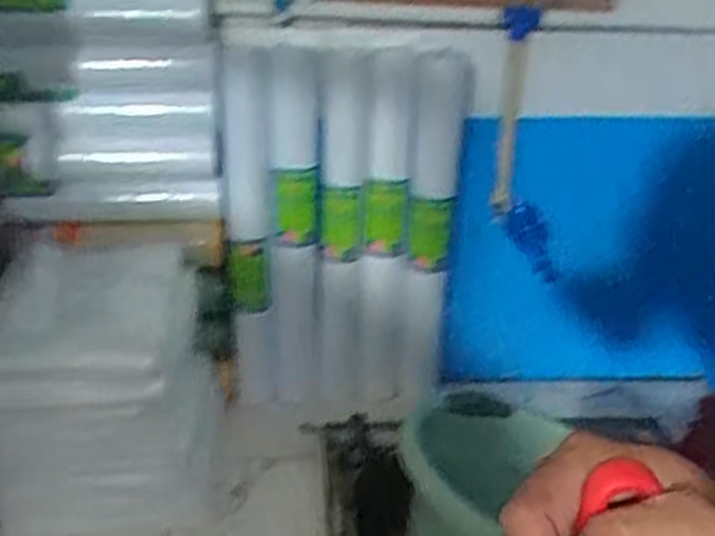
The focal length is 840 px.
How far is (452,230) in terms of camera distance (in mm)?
1084

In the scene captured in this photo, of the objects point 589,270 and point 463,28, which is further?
point 589,270

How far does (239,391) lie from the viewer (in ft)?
3.646

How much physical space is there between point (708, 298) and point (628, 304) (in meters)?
0.109

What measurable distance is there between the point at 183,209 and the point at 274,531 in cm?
39.7

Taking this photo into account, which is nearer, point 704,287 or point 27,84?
point 27,84

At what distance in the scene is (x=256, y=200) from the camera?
1.066m

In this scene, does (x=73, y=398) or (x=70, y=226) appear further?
(x=70, y=226)

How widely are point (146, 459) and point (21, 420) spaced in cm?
13.4

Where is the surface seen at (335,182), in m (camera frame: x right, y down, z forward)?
(-0.029, -0.109, 1.069)

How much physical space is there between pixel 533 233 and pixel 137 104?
1.730 ft

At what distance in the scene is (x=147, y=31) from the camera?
2.684 feet

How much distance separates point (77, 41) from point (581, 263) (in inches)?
27.54

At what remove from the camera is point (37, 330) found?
0.874 metres

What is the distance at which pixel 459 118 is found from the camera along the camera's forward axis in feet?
3.501

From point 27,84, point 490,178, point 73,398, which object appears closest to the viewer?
point 73,398

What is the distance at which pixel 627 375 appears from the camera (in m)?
1.193

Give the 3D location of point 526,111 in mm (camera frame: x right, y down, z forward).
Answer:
(210, -195, 1043)

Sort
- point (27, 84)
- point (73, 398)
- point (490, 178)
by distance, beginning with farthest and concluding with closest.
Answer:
point (490, 178) → point (27, 84) → point (73, 398)

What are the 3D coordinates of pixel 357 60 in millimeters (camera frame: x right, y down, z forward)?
(0, -247, 996)

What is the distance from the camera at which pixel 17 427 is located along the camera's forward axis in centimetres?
84.5

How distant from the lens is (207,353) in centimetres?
108.3

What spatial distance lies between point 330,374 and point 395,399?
0.330ft
